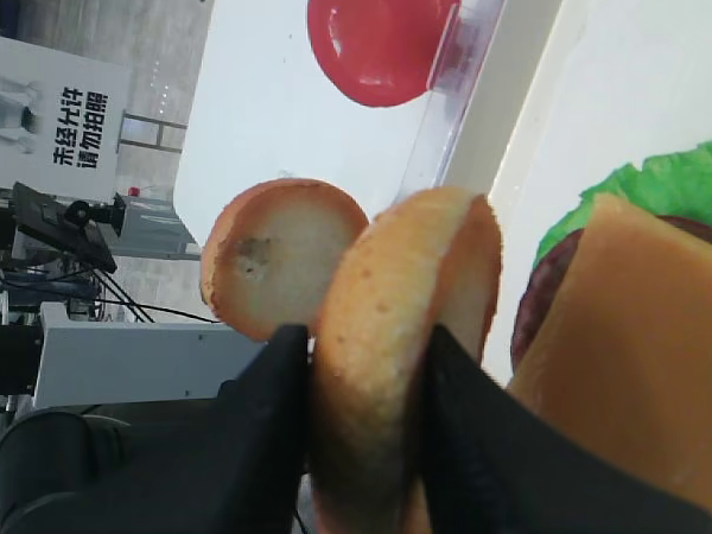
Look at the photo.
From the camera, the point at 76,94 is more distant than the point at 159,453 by 2407 millimetres.
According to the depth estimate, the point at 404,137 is 339 millimetres from the camera.
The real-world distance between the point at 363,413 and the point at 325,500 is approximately 23 millimetres.
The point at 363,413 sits 97 millimetres from the camera.
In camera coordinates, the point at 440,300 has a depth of 110 millimetres.
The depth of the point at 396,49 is 270 millimetres.
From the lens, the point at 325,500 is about 109 millimetres away.
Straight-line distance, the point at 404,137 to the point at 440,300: 244 millimetres.
